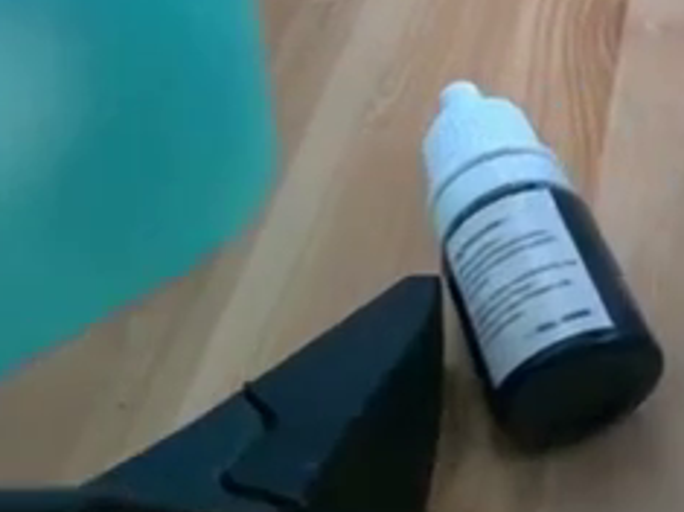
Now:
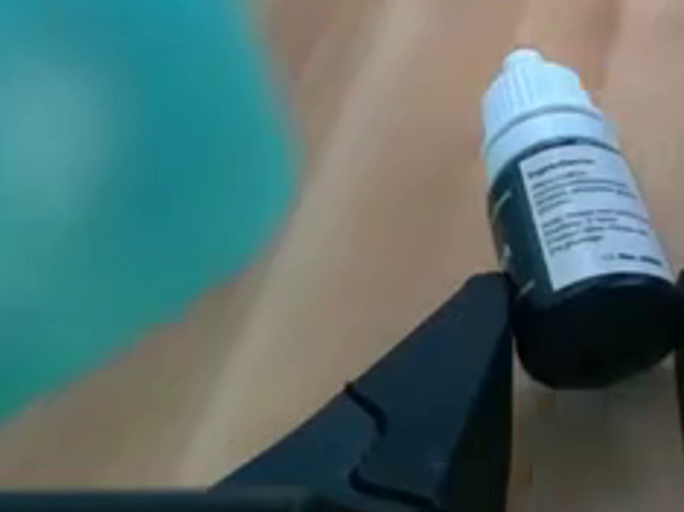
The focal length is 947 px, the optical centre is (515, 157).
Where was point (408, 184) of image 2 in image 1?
[401, 177]
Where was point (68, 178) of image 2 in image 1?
[42, 150]
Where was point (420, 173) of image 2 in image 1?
[413, 165]
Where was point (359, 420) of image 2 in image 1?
on the gripper
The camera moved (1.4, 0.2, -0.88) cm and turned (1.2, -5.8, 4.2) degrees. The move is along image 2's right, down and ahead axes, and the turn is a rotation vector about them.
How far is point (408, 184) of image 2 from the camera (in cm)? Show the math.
In image 1: (401, 177)
Lens distortion: small
Without the rotation = (401, 177) rotated by (-1.2, 5.8, -4.2) degrees = (500, 201)
Shift in x = 500 − 408 = 92 px
Pixels from centre = 500 − 515 = -15 px
Depth = (focal length × move right − pixels from centre × move ahead) ÷ shift = (947 × 1.4 − (-15) × (-0.88)) ÷ 92 = (1325.8 − 13.2) ÷ 92 = 1312.6 ÷ 92 = 14.3 cm
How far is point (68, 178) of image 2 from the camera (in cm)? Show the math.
In image 1: (42, 150)
Lens distortion: small
Without the rotation = (42, 150) rotated by (-1.2, 5.8, -4.2) degrees = (158, 199)
Shift in x = 158 − 68 = 90 px
Pixels from centre = 158 − 515 = -357 px
Depth = (focal length × move right − pixels from centre × move ahead) ÷ shift = (947 × 1.4 − (-357) × (-0.88)) ÷ 90 = (1325.8 − 314.16) ÷ 90 = 1011.64 ÷ 90 = 11.2 cm
